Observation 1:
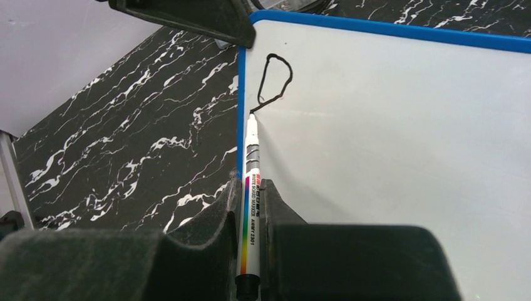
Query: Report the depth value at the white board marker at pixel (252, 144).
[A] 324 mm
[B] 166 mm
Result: [B] 166 mm
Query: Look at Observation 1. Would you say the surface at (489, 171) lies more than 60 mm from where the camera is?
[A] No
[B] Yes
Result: [B] Yes
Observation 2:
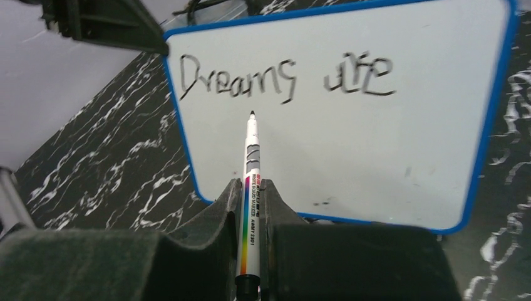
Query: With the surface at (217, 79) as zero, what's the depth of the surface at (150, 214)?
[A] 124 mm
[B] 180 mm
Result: [A] 124 mm
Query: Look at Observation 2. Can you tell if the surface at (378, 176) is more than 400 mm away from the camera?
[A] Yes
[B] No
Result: [B] No
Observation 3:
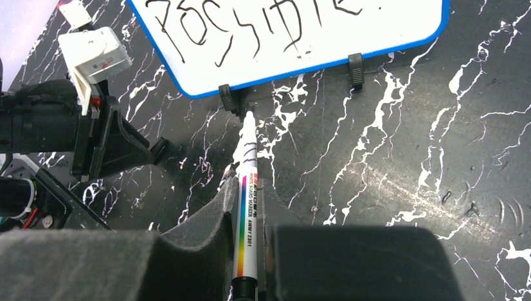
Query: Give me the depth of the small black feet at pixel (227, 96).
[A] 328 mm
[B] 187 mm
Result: [A] 328 mm
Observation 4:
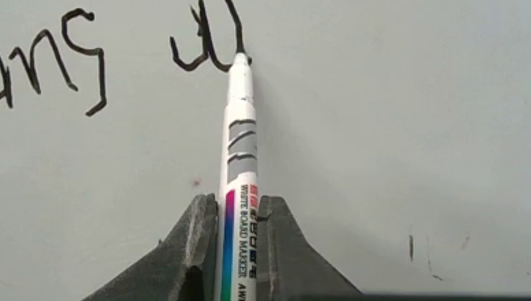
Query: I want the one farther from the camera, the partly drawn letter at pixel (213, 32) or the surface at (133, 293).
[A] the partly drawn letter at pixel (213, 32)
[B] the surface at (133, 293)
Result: [A] the partly drawn letter at pixel (213, 32)
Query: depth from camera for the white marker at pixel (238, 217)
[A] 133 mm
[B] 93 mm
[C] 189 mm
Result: [A] 133 mm
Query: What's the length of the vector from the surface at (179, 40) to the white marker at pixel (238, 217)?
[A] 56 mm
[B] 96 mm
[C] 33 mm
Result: [B] 96 mm
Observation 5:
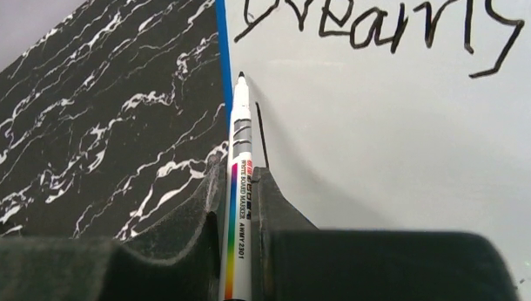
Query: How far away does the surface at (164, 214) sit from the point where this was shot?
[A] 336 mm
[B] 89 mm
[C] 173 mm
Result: [A] 336 mm
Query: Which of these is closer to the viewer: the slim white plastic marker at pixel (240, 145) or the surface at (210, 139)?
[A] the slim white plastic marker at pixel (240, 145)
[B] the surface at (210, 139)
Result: [A] the slim white plastic marker at pixel (240, 145)
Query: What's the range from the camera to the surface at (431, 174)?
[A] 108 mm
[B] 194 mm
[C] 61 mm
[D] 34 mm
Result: [B] 194 mm
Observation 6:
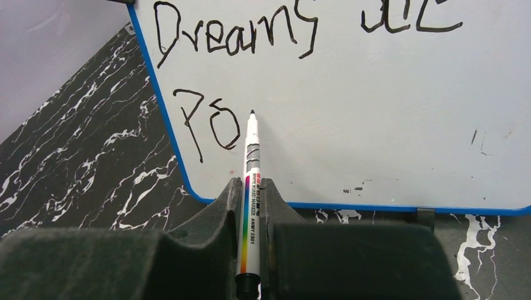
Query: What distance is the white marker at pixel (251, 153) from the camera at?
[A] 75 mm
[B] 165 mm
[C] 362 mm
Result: [B] 165 mm
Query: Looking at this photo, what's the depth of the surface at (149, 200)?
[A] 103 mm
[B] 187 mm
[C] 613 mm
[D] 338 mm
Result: [D] 338 mm
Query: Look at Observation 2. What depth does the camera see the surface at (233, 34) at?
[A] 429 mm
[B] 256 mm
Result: [B] 256 mm
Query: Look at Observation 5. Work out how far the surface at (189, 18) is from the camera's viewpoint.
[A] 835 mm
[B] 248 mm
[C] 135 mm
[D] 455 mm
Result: [D] 455 mm
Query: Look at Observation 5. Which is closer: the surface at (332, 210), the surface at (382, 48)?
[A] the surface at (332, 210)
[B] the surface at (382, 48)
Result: [B] the surface at (382, 48)
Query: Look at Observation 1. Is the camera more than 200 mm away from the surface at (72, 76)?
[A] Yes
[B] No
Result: [A] Yes
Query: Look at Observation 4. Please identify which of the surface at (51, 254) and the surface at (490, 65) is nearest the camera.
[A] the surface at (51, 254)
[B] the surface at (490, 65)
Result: [B] the surface at (490, 65)
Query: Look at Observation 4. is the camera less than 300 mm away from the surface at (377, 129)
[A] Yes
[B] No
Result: [A] Yes
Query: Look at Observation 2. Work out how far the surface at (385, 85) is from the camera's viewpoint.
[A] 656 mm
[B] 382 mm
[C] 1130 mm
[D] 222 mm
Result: [D] 222 mm
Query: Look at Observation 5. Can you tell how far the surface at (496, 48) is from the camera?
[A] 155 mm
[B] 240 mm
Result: [A] 155 mm
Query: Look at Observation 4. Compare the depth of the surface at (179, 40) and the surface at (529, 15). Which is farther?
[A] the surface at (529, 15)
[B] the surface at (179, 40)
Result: [B] the surface at (179, 40)
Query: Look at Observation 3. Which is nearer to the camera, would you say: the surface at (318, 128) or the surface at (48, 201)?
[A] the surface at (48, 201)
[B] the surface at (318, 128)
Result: [B] the surface at (318, 128)
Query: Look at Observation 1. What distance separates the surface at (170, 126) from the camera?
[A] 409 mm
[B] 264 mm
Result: [A] 409 mm
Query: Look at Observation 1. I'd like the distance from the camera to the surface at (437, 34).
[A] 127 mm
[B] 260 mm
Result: [A] 127 mm
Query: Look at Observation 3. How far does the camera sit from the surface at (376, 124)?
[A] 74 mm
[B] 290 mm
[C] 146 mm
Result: [B] 290 mm
